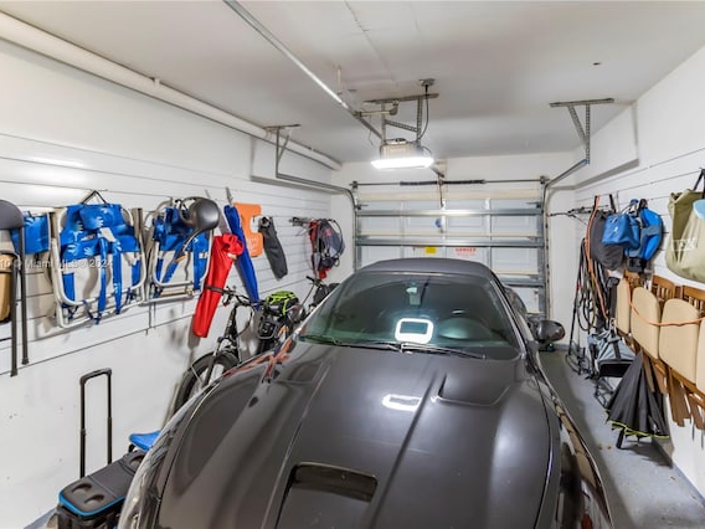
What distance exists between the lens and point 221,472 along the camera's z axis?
1301 millimetres

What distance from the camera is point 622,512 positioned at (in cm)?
248

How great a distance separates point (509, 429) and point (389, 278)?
1.42 m

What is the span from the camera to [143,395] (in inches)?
124

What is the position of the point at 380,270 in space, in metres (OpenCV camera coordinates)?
(0.21, 0.04, 2.83)

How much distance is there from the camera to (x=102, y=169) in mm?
2782

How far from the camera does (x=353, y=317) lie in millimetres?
2410

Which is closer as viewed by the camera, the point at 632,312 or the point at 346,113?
the point at 632,312

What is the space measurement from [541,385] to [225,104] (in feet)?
11.8

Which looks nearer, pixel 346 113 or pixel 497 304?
pixel 497 304

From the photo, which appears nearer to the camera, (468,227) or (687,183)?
(687,183)

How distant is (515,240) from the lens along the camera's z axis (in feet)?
20.5

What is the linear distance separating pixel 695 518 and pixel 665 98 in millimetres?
3030

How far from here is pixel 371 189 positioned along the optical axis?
6977mm

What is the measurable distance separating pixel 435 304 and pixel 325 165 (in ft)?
15.8

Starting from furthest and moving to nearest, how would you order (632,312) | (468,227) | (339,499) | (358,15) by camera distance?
1. (468,227)
2. (632,312)
3. (358,15)
4. (339,499)

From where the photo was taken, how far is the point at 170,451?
1.46m

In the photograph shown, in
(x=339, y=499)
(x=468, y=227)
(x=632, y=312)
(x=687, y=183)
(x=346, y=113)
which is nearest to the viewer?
(x=339, y=499)

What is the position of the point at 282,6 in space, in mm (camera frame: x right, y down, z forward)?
(-380, -1399, 2096)

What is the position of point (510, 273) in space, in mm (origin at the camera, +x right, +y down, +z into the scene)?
(2589, 151, 6324)

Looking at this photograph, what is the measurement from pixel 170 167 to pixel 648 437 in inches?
186

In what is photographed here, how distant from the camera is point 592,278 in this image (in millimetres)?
4637

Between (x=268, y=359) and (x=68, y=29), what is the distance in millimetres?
2302
